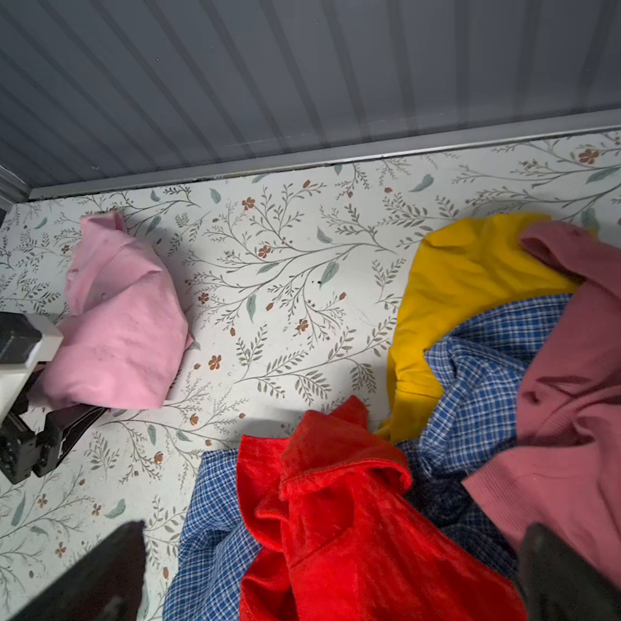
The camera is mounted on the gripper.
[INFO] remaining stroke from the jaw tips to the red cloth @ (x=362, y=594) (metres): 0.048
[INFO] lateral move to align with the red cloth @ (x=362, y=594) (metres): 0.016 right
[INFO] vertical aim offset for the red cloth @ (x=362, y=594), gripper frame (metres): 0.105 down
